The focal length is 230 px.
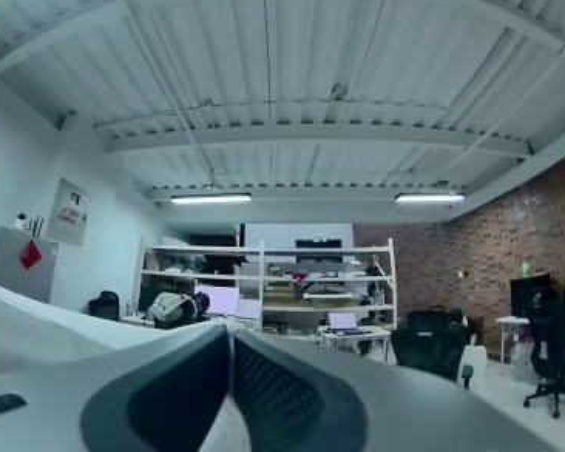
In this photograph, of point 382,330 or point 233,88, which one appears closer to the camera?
point 233,88

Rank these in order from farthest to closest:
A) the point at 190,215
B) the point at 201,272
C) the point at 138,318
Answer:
the point at 190,215, the point at 201,272, the point at 138,318

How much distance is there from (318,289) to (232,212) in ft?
6.360

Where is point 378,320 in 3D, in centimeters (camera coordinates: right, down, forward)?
(157.3, 148.9, 360.5)

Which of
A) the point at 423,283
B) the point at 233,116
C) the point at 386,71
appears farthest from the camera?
the point at 423,283

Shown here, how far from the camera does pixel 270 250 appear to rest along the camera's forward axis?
3455 millimetres

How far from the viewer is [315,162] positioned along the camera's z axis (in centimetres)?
306.1

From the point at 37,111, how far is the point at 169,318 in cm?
227.9

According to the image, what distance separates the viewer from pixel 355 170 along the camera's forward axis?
327.3 centimetres

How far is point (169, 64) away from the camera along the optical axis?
1.408 m

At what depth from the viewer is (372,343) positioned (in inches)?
119.73

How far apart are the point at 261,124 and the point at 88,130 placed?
1.884 metres

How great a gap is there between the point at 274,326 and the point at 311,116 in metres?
2.727

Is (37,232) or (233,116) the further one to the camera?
(233,116)

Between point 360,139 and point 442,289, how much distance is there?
3708mm

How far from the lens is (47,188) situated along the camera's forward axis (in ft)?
4.561

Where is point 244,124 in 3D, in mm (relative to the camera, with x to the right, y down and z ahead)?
(-360, -1045, 2231)

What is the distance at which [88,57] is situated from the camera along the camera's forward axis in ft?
3.753

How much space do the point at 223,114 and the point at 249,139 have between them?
0.358 m

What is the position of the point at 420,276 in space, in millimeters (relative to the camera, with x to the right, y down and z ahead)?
(2918, 1062, 4697)

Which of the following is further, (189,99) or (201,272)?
(201,272)

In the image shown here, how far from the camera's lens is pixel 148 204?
11.844 feet

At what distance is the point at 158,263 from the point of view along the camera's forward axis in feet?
11.139
